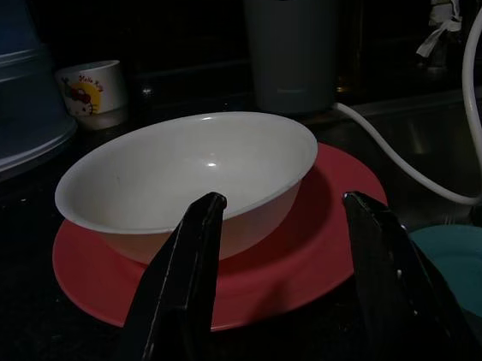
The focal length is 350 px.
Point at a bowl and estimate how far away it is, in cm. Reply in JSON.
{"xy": [130, 191], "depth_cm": 25.0}
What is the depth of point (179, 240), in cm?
8.1
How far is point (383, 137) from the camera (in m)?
0.485
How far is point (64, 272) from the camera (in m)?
0.190
